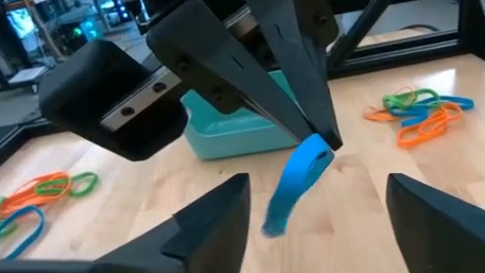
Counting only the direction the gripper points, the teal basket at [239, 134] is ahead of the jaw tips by 256 millimetres.
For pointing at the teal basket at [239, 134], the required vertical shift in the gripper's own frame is down.
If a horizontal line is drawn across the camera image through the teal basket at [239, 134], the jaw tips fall below it.
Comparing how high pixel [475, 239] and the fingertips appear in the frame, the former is lower.
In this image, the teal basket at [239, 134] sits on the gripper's left.
